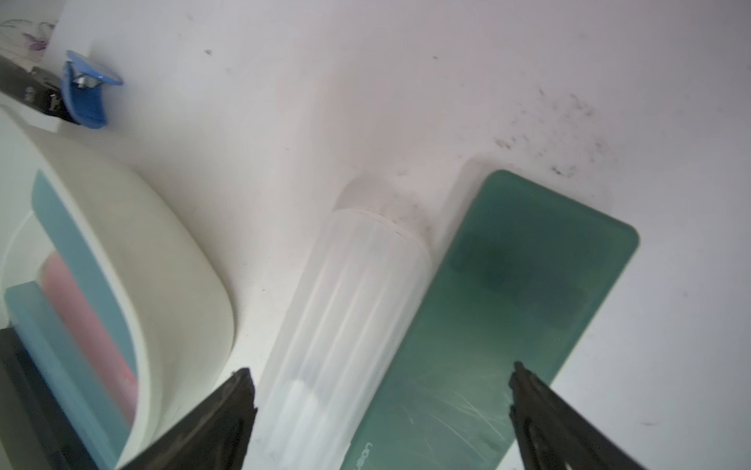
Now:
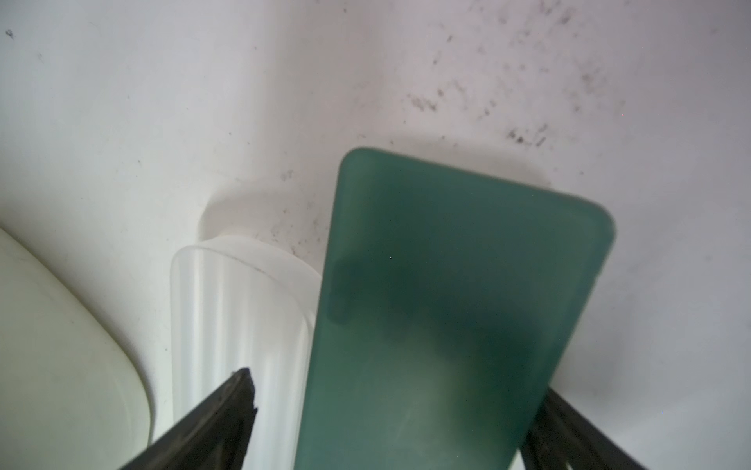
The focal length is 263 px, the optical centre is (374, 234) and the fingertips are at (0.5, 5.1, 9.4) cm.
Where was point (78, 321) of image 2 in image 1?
[197, 258]
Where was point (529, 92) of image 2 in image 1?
[566, 147]
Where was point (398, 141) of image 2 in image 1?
[484, 163]
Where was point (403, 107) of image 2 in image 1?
[489, 144]
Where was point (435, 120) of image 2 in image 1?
[509, 154]
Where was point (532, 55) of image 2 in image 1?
[569, 128]
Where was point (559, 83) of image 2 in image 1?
[583, 145]
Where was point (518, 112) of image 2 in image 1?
[559, 157]
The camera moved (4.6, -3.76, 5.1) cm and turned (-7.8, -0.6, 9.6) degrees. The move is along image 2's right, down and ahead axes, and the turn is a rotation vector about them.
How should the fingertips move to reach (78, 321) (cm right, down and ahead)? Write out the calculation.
In image 1: (197, 258)
Lens distortion: small
Corrected for the turn = (197, 258) rotated by (7.8, 0.6, -9.6) degrees = (206, 251)
Shift in x = 206 - 78 = 128 px
Pixels from centre = 206 - 374 = -168 px
Depth = (focal length * move right - pixels from centre * move ahead) / shift = (263 * 4.6 - (-168) * 5.1) / 128 = (1209.8 - (-856.8)) / 128 = 2066.6 / 128 = 16.1 cm
Right of the camera: about -18.2 cm
Down from the camera: about 5.0 cm
From the fingertips = (right, down, depth) - fingertips = (-18.2, 5.0, 16.1) - (0.5, 5.1, 9.4) = (-18.7, -0.1, 6.7) cm
Between the fingers? no
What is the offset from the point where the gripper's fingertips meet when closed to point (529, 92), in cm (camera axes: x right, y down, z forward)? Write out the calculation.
In image 1: (566, 147)
Lens distortion: small
Corrected for the turn = (566, 147) rotated by (7.8, 0.6, -9.6) degrees = (562, 70)
Shift in x = 562 - 529 = 33 px
Pixels from centre = 562 - 374 = 188 px
Depth = (focal length * move right - pixels from centre * move ahead) / shift = (263 * 4.6 - 188 * 5.1) / 33 = (1209.8 - 958.8) / 33 = 251 / 33 = 7.6 cm
Right of the camera: about 4.5 cm
Down from the camera: about -3.8 cm
From the fingertips = (right, down, depth) - fingertips = (4.5, -3.8, 7.6) - (0.5, 5.1, 9.4) = (4.0, -8.9, -1.8) cm
Between the fingers? no
